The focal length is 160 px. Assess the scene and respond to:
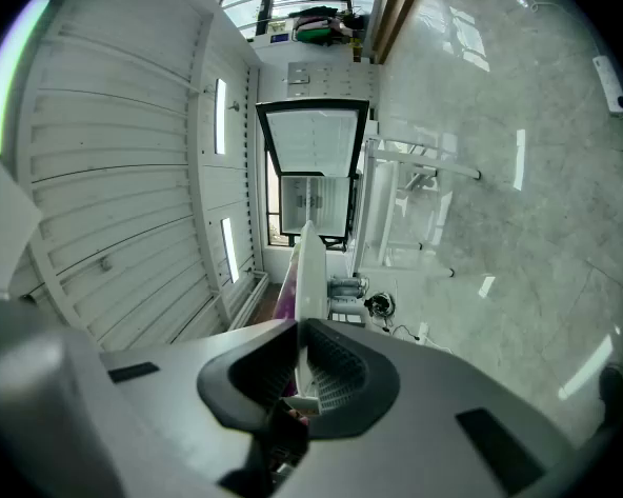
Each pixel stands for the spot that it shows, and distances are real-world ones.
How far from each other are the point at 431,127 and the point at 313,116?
4.514 ft

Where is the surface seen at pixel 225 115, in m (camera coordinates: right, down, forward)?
(-1.595, -2.516, 2.204)

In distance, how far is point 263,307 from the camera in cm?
383.9

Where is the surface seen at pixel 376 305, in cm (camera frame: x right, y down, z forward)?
(91.2, 80.1, 209.5)

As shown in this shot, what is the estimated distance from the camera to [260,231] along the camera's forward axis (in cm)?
420.8

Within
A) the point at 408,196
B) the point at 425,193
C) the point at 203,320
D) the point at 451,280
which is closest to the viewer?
the point at 451,280

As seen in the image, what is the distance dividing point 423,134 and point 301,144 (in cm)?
147.5

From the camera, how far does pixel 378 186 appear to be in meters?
0.95

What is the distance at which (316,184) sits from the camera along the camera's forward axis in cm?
111.5

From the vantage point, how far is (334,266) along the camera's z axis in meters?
3.93

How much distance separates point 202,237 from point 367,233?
238.8 centimetres

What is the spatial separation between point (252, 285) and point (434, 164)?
4433mm

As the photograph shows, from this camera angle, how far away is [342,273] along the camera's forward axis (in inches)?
155.41

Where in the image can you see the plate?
(309, 270)

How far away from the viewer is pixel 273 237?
4.61m

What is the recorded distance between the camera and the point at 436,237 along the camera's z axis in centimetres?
117.2

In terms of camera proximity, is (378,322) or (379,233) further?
(378,322)

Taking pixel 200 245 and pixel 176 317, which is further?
pixel 200 245
